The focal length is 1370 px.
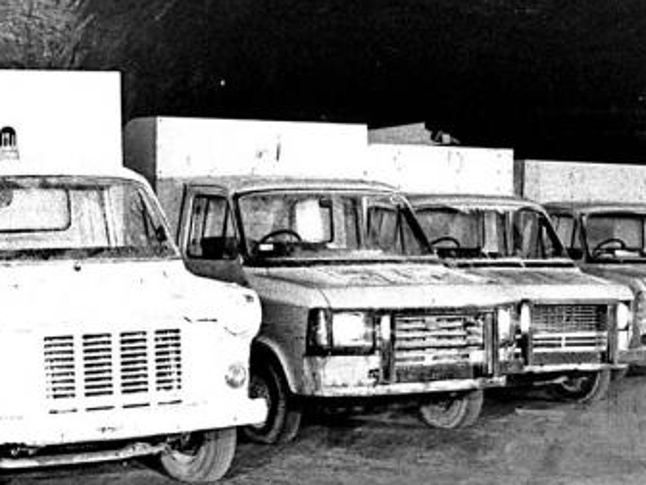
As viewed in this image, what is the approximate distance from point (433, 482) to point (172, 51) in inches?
556

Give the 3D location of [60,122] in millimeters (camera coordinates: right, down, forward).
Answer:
(-1820, -831, 9585)

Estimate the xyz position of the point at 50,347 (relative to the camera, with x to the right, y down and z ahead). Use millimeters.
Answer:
(-1404, 544, 7086)

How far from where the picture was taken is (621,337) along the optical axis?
10.6 m

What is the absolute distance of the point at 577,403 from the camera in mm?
11233

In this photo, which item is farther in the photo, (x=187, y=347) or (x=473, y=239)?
(x=473, y=239)

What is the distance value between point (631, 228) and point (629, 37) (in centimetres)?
1142

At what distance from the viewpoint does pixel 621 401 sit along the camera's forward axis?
11407 mm

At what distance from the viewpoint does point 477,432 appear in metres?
9.86

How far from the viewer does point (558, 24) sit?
23029 millimetres

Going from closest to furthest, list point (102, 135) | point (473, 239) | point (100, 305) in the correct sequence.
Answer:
point (100, 305) < point (102, 135) < point (473, 239)

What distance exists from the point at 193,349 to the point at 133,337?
35cm

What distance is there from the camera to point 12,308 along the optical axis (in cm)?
712

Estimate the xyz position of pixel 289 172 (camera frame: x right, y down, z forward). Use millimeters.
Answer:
(-312, -654, 12839)

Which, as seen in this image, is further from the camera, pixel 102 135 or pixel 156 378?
pixel 102 135

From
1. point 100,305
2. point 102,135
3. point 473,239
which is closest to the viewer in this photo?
point 100,305

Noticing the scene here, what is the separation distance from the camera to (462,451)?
9116 mm

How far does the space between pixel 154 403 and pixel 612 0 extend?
51.6 feet

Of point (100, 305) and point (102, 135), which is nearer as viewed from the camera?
point (100, 305)

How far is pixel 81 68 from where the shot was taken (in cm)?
1962

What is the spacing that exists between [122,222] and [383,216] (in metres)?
2.72

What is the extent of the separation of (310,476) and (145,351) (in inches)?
60.3

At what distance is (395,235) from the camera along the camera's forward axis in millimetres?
10599
